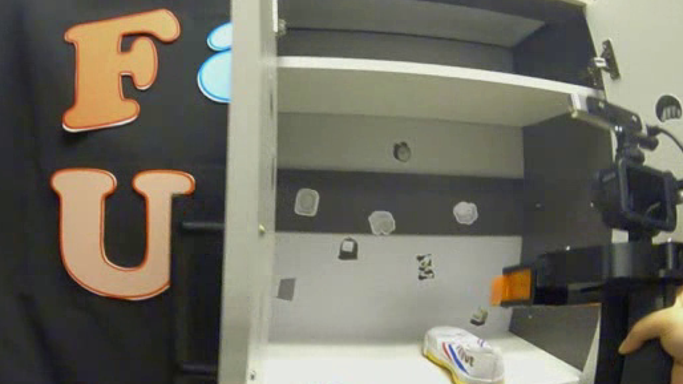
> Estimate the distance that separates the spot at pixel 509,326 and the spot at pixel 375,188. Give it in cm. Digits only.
41
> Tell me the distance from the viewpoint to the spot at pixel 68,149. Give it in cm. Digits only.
79
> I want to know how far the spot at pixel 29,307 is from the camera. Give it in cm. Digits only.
76
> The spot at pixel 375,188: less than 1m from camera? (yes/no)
yes
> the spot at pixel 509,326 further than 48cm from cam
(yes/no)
yes
